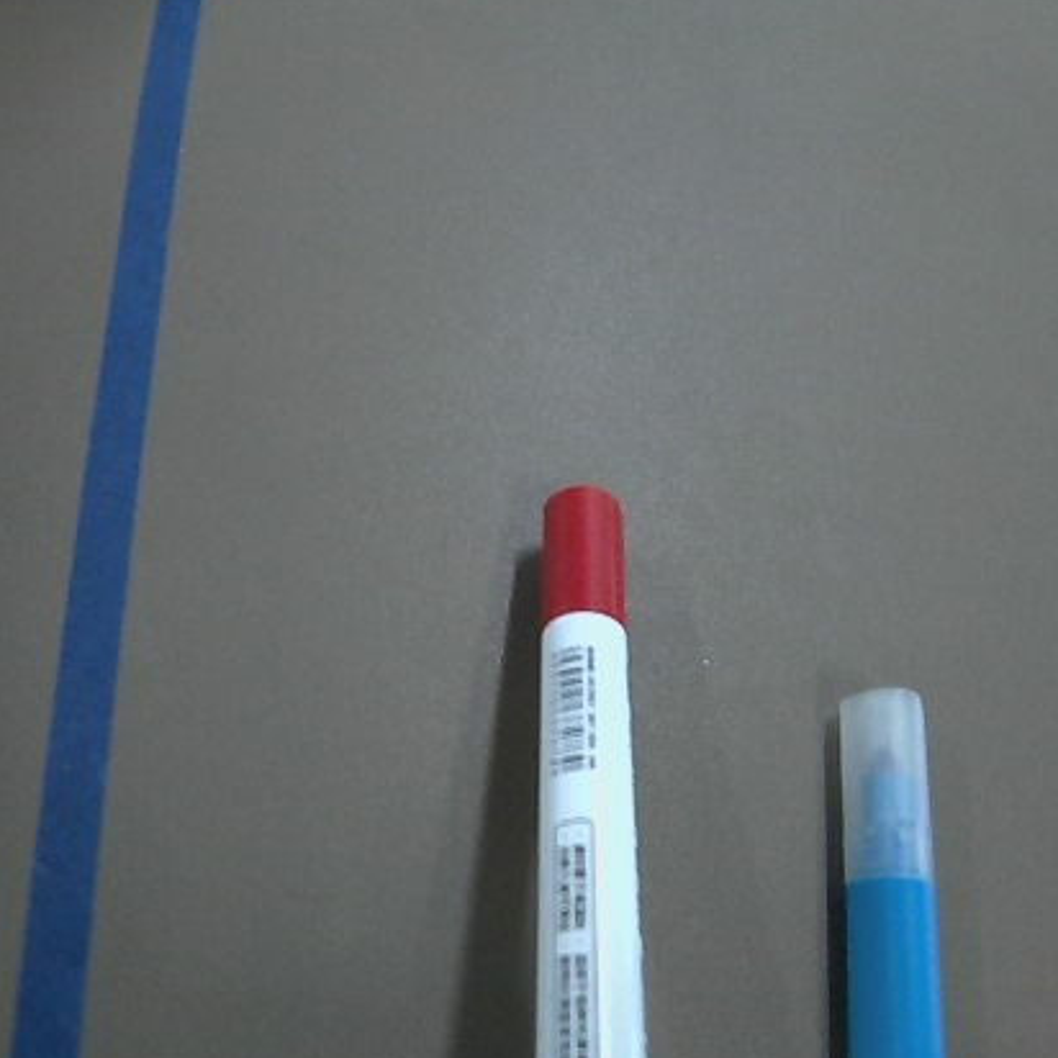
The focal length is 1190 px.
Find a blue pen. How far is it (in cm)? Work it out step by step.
Position in the image: (894, 1015)
Edges: (848, 944), (938, 941)
Apparent size = sqrt((938 - 848)^2 + (944 - 941)^2) = 90 px
True size: about 1.5 cm
Distance = focal length * true size / apparent size = 1190 * 1.5 / 90 = 19.8 cm
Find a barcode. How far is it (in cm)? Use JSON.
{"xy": [576, 663], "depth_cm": 19.3}
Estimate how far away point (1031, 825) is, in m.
0.228
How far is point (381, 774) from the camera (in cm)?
20.9
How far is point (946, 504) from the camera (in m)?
0.259
